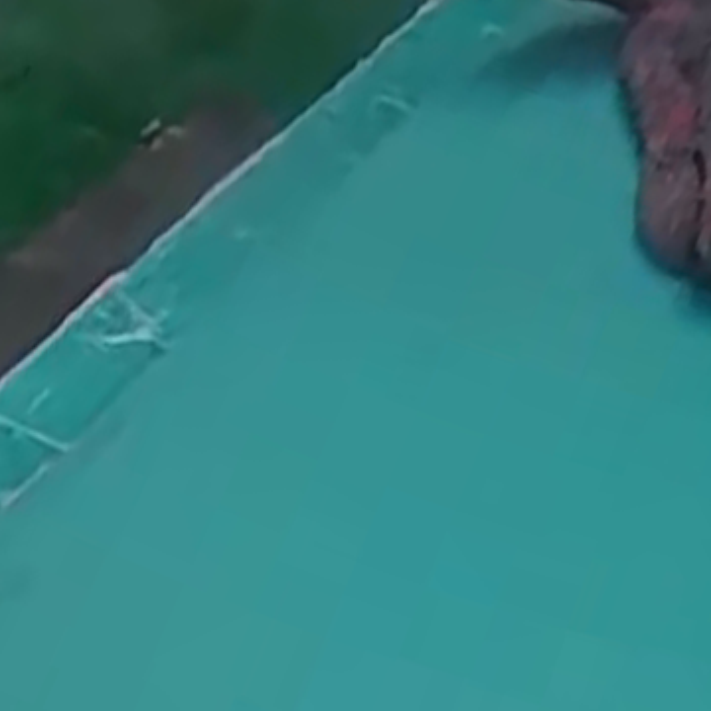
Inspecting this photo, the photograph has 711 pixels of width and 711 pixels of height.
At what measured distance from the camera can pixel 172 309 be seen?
1.383 ft

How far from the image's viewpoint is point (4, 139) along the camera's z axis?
1.63m

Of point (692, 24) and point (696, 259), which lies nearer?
point (696, 259)

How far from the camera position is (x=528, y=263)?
444mm

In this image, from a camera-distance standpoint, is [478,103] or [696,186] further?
[478,103]

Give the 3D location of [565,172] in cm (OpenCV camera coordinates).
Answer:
(6.5, -5.6, 47.1)

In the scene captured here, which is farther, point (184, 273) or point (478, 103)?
point (478, 103)

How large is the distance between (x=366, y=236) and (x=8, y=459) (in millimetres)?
129

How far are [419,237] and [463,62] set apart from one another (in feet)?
0.28

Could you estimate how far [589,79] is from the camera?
19.69 inches

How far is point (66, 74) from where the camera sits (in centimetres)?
172.1

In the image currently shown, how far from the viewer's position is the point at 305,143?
47.9 centimetres

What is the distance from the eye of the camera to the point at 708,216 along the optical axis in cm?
43.2

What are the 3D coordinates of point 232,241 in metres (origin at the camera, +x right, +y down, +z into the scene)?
(-0.035, -0.032, 0.441)

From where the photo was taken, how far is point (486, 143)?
0.48 meters

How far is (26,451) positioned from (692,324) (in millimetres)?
187

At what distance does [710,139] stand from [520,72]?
0.08 meters

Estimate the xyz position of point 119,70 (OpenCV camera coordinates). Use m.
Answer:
(-0.258, -0.312, 1.732)

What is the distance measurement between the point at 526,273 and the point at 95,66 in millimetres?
1369

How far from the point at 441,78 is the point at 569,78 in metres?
0.04

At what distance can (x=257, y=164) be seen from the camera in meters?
0.47
